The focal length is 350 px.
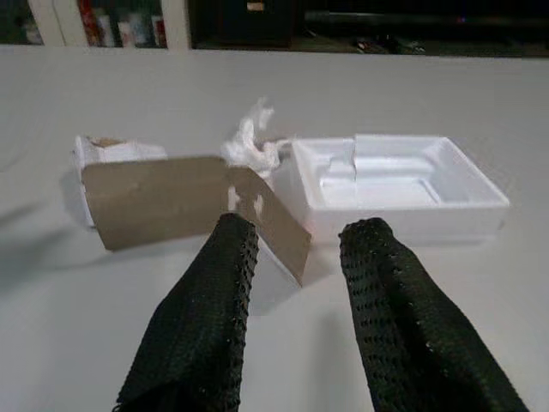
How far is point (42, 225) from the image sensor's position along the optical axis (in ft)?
0.807

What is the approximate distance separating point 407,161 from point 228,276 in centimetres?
26.5

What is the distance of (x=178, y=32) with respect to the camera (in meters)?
0.997

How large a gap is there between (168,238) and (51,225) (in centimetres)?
8.8

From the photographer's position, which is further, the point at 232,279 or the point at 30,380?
the point at 30,380

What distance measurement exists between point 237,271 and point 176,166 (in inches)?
5.55

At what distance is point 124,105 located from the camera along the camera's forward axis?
424 millimetres

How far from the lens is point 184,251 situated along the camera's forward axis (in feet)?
0.750

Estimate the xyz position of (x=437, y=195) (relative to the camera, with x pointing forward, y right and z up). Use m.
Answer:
(0.281, 0.133, 0.005)

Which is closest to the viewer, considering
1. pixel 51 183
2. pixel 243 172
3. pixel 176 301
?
pixel 176 301

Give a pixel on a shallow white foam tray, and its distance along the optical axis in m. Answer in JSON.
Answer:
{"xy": [403, 179], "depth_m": 0.296}

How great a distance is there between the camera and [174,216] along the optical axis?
0.221m

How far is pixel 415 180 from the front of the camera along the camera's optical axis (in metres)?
0.297

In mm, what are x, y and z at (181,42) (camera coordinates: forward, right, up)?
(1012, -265, 461)

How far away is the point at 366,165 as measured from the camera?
0.963 feet

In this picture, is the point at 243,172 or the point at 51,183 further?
the point at 51,183

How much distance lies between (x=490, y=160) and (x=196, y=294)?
1.187 ft

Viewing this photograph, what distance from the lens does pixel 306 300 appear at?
202mm
